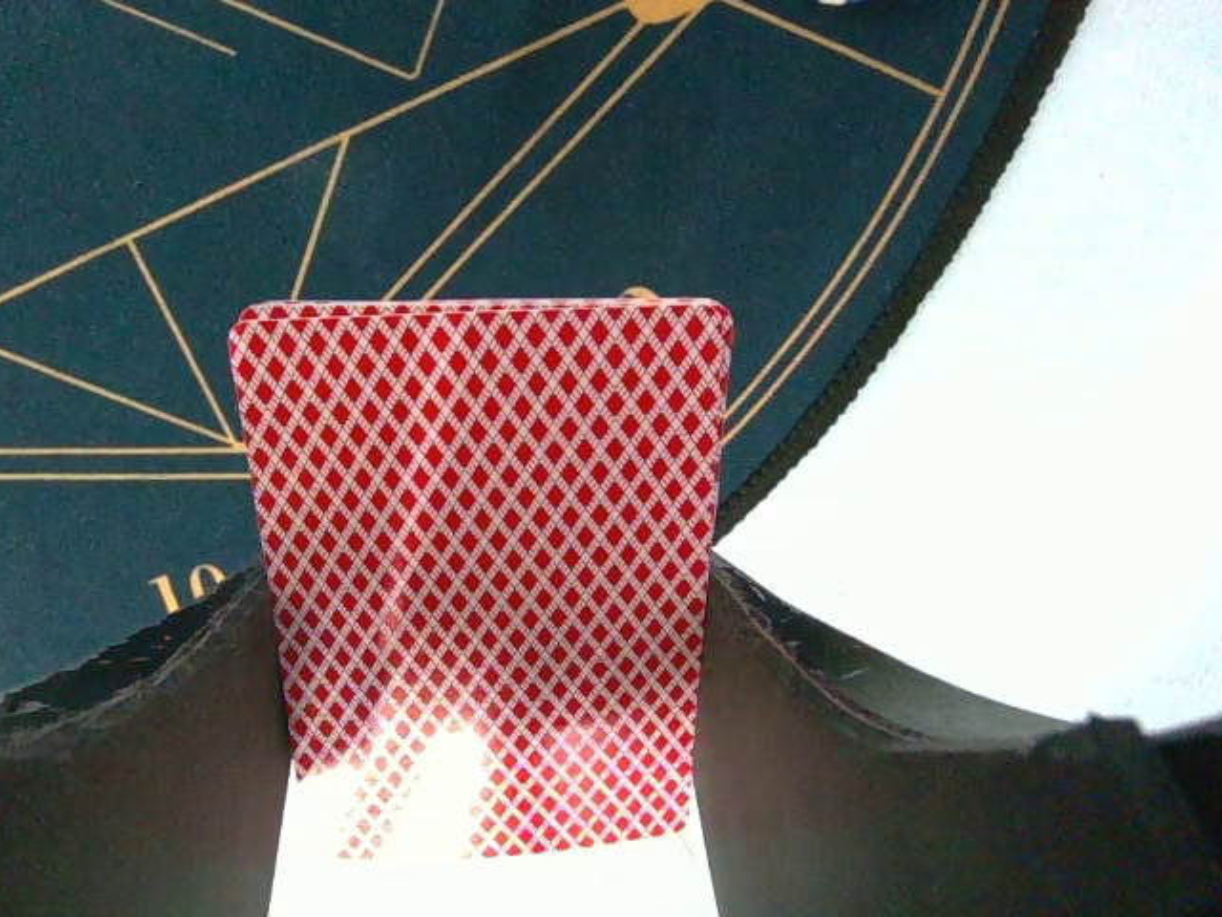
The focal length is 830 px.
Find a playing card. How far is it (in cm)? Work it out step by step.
Location: (484, 434)
Edges: (270, 577), (705, 577)
Size in pixels = 705 − 270 = 435 px
Physical size ≈ 6.1 cm
Distance from the camera = focal length × physical size ÷ size in pixels = 830 × 6.1 ÷ 435 = 11.6 cm
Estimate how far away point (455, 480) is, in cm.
10.9
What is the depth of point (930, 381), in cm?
21.4
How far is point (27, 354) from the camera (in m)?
0.21
